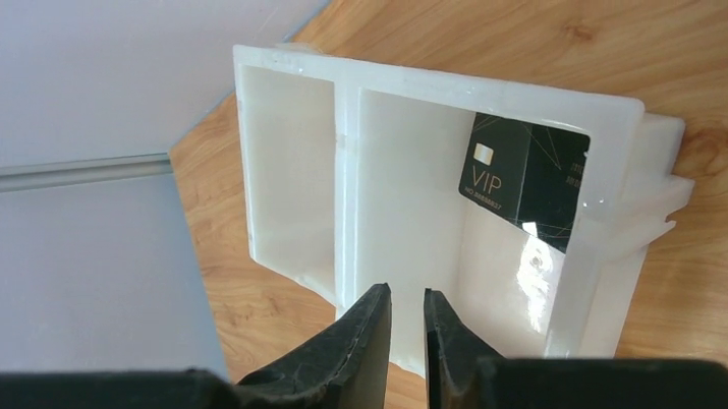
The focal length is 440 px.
The side-to-side move that centers the gripper on the black VIP card is 5.2 cm to the right.
For the fingertips to be even with the black VIP card, the arm must advance 7.5 cm.
